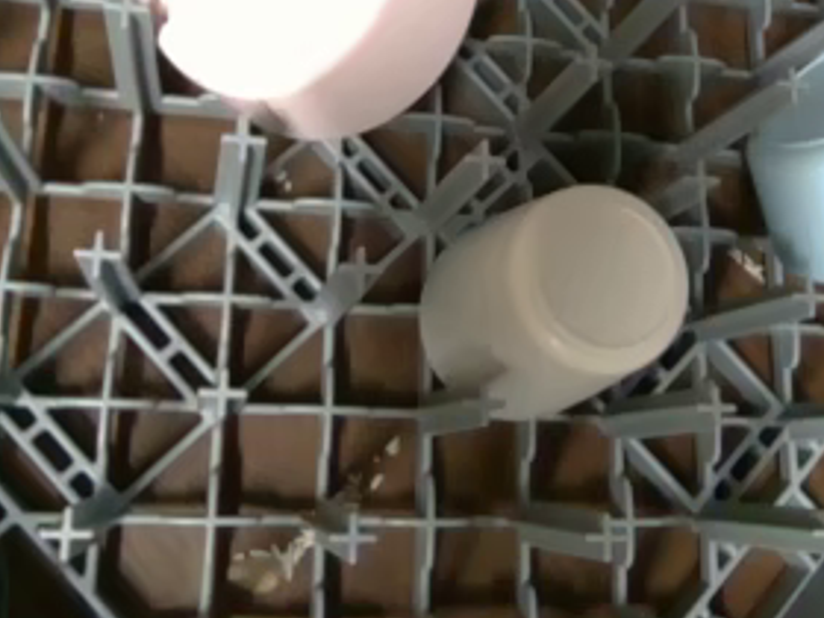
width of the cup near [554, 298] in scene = 6 cm.
